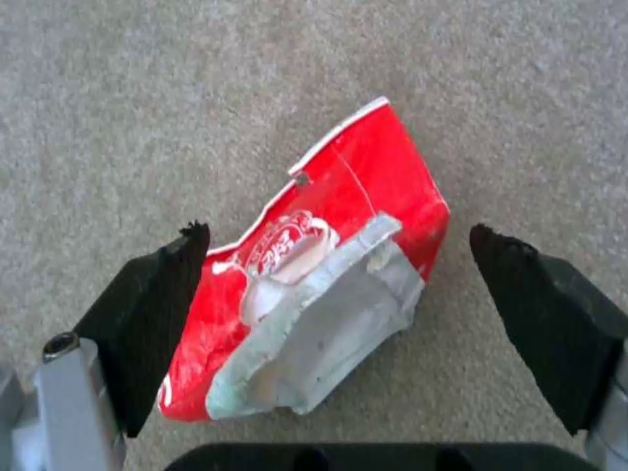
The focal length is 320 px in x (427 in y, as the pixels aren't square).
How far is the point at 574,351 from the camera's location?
7.7cm

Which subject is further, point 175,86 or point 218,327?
point 175,86

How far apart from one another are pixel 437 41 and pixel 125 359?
0.20 meters

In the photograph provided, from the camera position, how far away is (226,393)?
0.357 ft

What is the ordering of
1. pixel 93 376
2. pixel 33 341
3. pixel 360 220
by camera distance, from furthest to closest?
pixel 33 341 → pixel 360 220 → pixel 93 376

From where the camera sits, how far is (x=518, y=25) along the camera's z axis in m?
0.19

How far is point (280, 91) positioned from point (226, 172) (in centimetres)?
5.2

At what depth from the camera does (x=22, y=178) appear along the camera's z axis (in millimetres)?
218

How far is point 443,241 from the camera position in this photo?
0.17m

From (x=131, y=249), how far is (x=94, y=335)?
0.14m

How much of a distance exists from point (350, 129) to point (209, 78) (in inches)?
4.07

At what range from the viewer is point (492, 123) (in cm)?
18.2

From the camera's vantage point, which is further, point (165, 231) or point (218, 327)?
point (165, 231)

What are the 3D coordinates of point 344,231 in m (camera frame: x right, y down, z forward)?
(0.013, -0.001, 0.140)

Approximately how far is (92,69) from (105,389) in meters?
0.23

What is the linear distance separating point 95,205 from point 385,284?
7.54 inches

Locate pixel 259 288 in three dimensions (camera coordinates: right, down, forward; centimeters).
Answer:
(-2.5, 1.8, 14.3)

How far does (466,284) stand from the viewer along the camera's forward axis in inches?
6.67

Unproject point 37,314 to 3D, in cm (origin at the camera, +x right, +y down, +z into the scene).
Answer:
(-17.5, 3.8, 20.0)

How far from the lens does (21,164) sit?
221 millimetres

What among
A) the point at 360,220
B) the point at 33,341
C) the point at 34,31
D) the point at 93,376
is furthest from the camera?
the point at 34,31

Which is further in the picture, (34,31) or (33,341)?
(34,31)

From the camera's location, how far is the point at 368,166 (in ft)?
0.52
